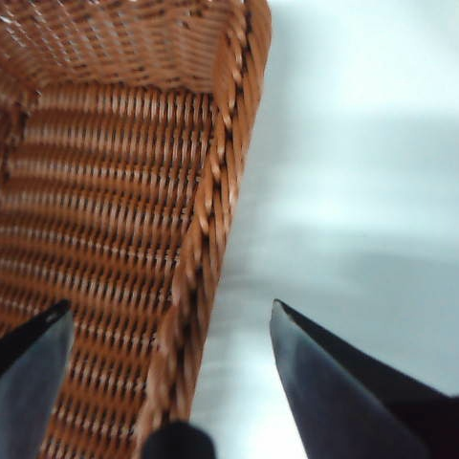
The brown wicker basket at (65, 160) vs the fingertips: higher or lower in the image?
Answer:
Higher.
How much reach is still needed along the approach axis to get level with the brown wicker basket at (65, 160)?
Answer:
16.0 centimeters.
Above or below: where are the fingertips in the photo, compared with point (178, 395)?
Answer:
Above.
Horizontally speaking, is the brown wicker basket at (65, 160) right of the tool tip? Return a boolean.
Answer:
False
